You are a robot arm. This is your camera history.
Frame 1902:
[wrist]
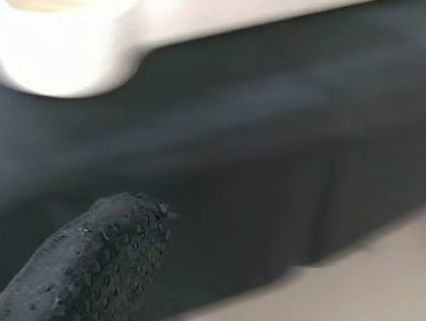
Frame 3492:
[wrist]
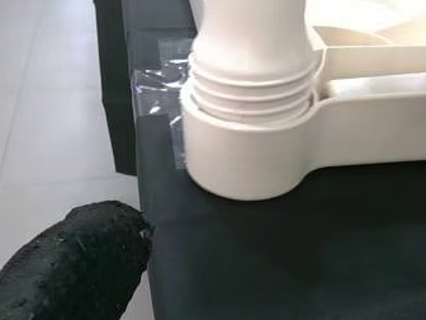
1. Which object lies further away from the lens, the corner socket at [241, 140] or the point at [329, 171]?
The point at [329, 171]
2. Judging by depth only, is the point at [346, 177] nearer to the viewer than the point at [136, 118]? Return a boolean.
True
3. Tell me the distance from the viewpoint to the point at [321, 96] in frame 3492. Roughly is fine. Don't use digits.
Twenty-four centimetres
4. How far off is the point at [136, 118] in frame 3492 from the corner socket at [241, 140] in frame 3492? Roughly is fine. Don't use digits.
Ten centimetres
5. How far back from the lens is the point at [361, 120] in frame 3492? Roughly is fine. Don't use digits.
Twenty-four centimetres
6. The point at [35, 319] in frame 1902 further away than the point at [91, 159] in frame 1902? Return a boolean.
False
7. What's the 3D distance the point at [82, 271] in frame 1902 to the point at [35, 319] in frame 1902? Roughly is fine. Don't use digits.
One centimetre
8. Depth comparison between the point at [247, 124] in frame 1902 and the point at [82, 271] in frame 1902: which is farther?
The point at [247, 124] in frame 1902
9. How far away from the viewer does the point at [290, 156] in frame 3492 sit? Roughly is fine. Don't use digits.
Twenty-three centimetres
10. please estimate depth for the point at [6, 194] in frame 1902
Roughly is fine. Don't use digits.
Nineteen centimetres
